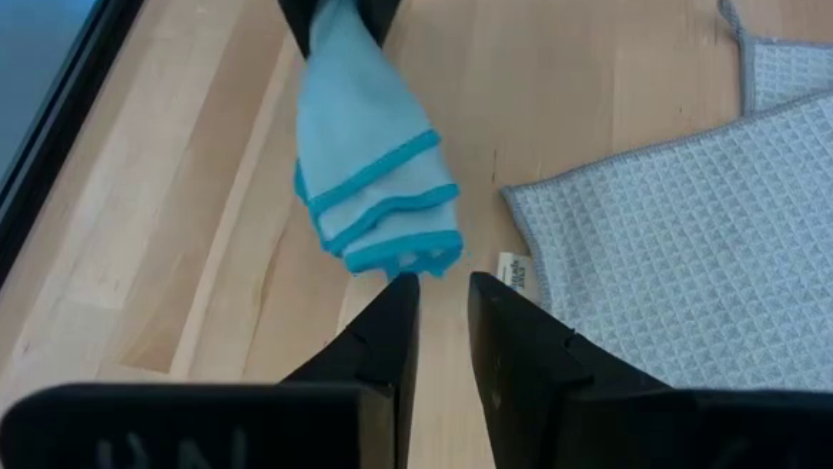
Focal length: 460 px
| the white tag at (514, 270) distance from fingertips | 144 mm |
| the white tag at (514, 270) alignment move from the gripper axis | 48 mm to the right and 55 mm down |
